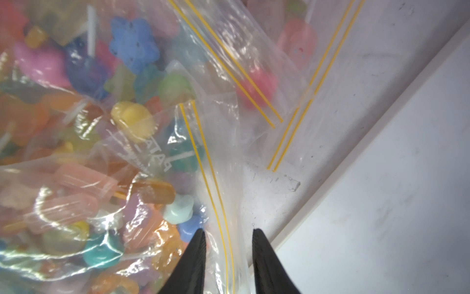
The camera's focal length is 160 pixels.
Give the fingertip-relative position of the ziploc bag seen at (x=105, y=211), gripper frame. Left by 7.1 centimeters; up by 1.4 centimeters; forward by 0.5 centimeters
